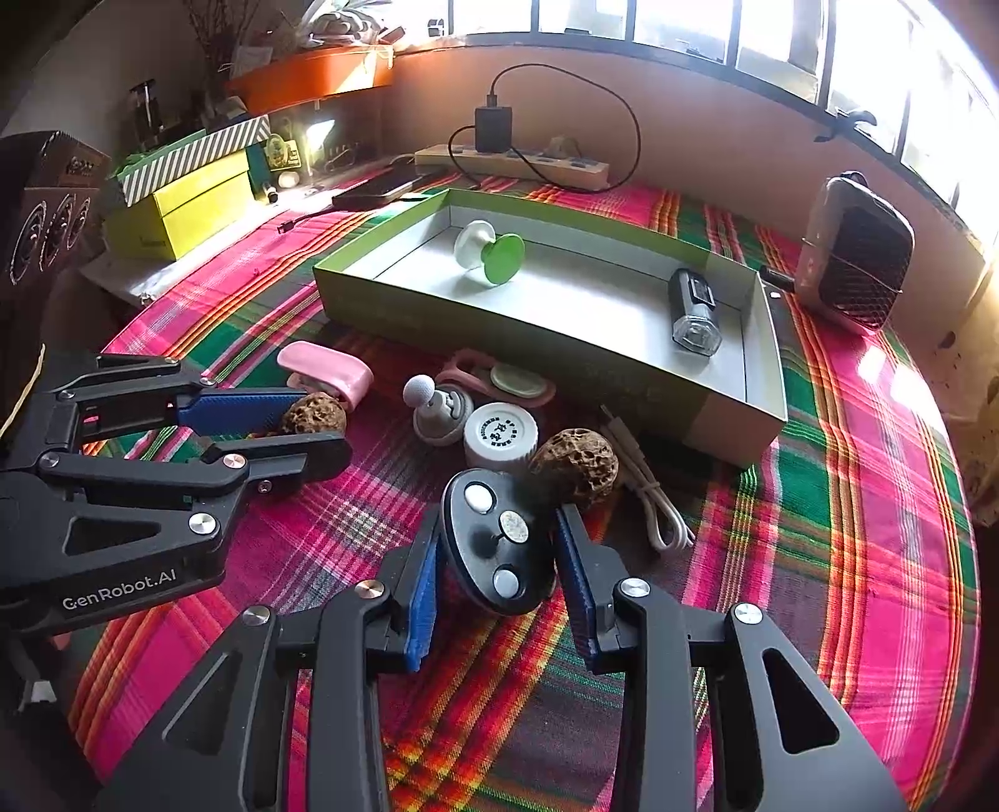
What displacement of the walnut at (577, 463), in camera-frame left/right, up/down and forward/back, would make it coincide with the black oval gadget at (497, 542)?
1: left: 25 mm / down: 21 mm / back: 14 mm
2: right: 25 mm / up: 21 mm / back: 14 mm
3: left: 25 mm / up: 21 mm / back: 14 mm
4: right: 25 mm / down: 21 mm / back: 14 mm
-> 1
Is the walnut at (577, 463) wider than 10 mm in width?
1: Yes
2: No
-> 1
